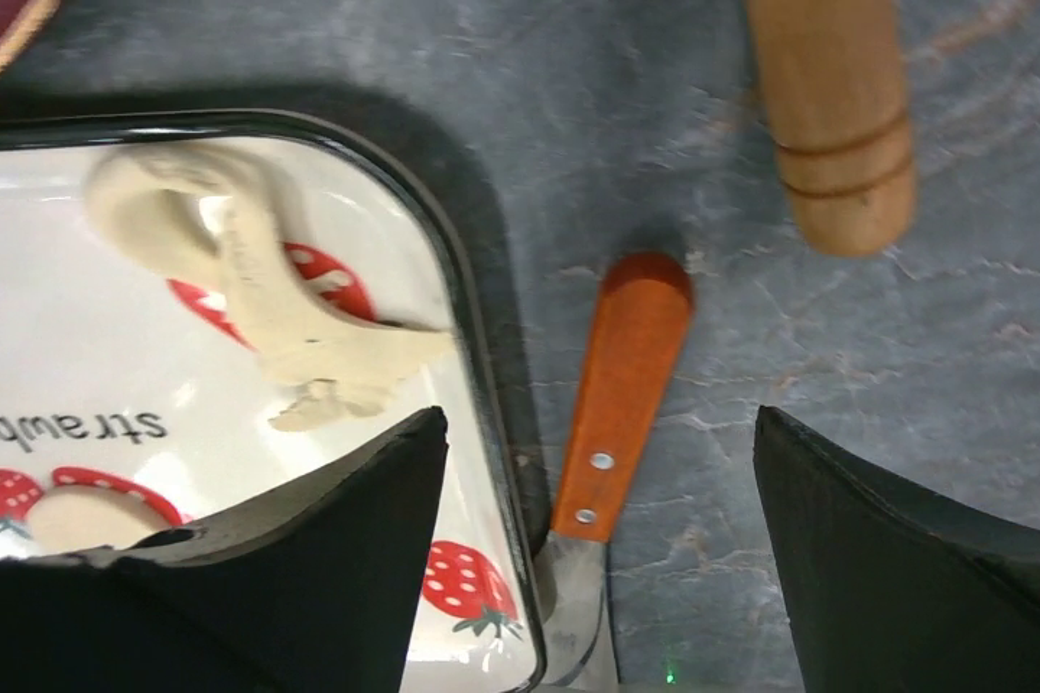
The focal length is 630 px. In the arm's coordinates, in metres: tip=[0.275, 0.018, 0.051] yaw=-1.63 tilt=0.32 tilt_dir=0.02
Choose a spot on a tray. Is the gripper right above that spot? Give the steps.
Tray: pixel (137, 407)
Going straight down, the gripper lands at: (603, 354)
Offset right in the picture: about -0.160 m
Offset up in the picture: about -0.036 m
Picture right, in the arm's axes = (cos(yaw), sin(yaw)) = (cos(-1.63), sin(-1.63)) = (-0.059, -0.998)
Picture up, in the arm's axes = (-sin(yaw), cos(yaw)) = (0.998, -0.059)
Move = offset right * picture right + offset up * picture up = -0.160 * (-0.059, -0.998) + (-0.036) * (0.998, -0.059) = (-0.026, 0.162) m
New position = tip + move = (0.275, 0.018) + (-0.026, 0.162) = (0.249, 0.180) m
Distance to move = sqrt((-0.026)^2 + 0.162^2) = 0.164 m
Lined up (within 0.02 m)? 0.164 >= 0.02, so no
